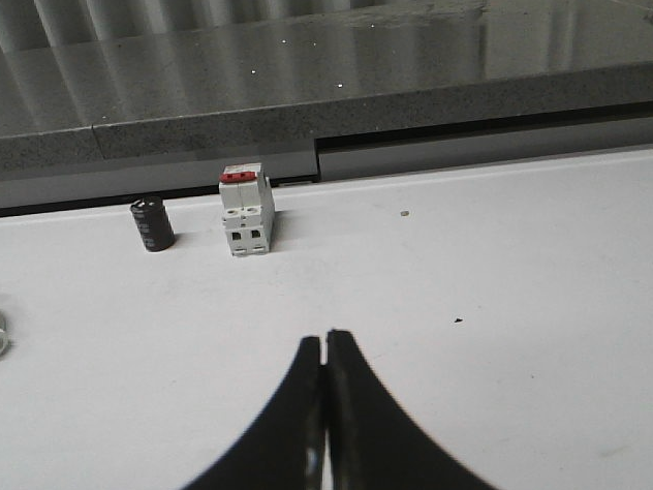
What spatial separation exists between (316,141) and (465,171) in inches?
6.67

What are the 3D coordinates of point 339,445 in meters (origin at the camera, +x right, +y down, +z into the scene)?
(0.002, 0.034, 0.088)

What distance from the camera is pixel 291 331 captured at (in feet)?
1.240

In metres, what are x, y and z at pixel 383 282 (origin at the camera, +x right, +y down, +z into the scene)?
(0.046, 0.030, 0.413)

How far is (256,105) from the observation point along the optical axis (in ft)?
1.759

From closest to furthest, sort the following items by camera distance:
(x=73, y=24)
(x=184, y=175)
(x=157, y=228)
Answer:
(x=157, y=228) → (x=184, y=175) → (x=73, y=24)

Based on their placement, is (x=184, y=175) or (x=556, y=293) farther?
(x=184, y=175)

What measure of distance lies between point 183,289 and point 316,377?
14.47 inches

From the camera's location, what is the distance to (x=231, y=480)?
64 millimetres

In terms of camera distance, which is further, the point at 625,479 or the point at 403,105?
the point at 403,105

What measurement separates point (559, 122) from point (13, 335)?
565 millimetres

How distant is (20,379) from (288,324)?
0.196 m

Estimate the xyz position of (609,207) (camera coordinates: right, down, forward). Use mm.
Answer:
(257, -34, 468)

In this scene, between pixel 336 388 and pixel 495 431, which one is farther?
pixel 495 431

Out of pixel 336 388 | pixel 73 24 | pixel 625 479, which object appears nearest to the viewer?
pixel 336 388

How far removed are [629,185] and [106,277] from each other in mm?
502

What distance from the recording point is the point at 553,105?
1.710ft

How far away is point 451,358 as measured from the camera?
337 mm

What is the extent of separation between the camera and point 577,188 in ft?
1.652

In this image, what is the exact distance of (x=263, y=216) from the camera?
463 millimetres

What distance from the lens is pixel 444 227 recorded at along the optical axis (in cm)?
47.2

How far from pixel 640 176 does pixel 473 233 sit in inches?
7.62

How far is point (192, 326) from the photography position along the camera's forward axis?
39.7 cm
